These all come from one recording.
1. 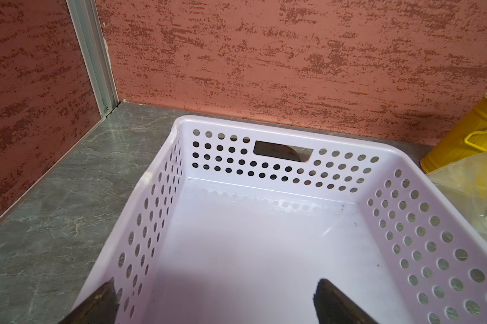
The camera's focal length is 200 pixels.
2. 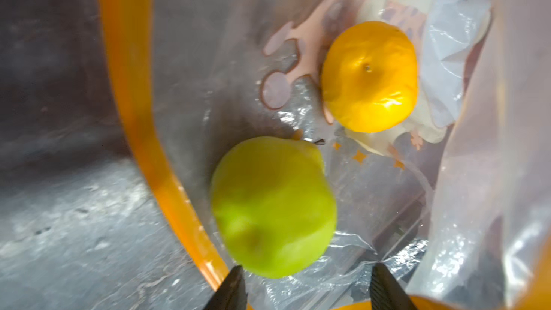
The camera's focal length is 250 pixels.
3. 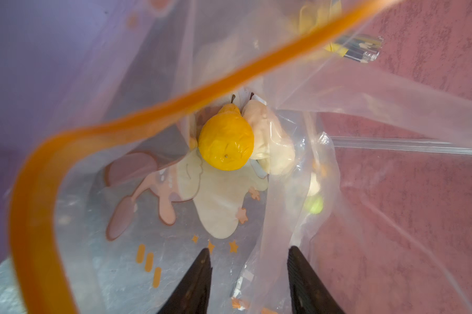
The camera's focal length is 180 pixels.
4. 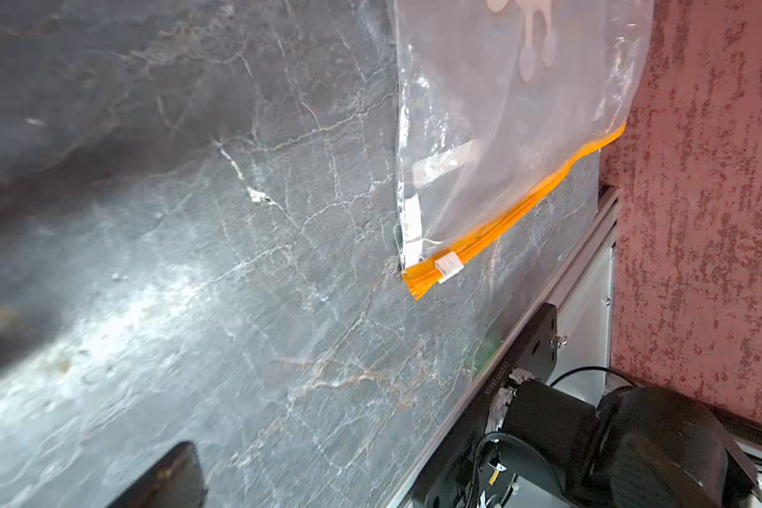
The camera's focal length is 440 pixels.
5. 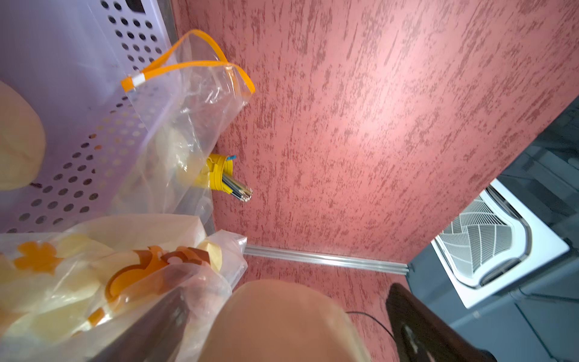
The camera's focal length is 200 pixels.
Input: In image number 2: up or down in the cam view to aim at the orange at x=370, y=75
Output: Up
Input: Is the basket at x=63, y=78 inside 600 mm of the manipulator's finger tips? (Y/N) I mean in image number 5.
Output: Y
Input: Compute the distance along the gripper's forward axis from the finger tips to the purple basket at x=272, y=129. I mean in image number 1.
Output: 150 mm
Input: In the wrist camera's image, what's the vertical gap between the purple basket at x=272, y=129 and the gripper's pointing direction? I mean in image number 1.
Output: Up: 33 mm
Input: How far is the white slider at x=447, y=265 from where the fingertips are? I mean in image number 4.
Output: 140 mm
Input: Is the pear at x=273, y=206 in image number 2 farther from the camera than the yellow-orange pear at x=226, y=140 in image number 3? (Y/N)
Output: N
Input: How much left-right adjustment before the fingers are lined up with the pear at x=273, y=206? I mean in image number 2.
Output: Left: 18 mm
